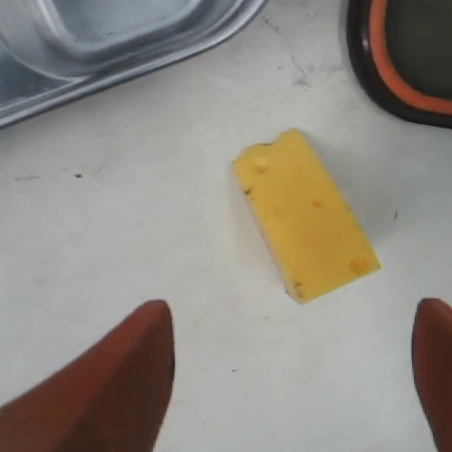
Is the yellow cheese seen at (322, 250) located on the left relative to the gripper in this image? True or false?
False.

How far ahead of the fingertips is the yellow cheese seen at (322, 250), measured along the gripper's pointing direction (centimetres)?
Approx. 6.5 cm.

